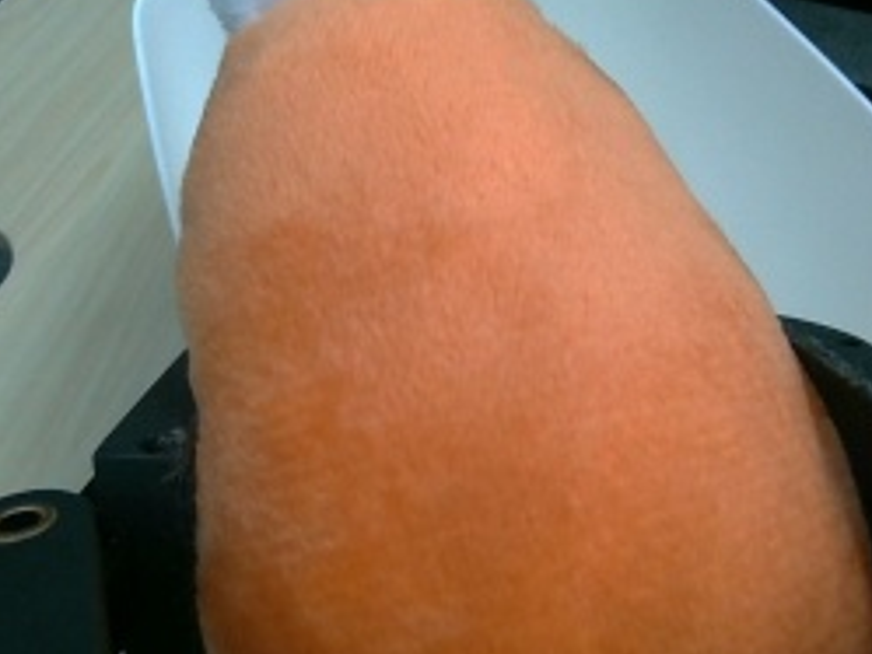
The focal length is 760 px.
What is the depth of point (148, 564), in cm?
7.0
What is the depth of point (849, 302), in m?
0.234
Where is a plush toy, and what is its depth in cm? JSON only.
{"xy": [534, 536], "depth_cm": 6.2}
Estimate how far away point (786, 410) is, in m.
0.073
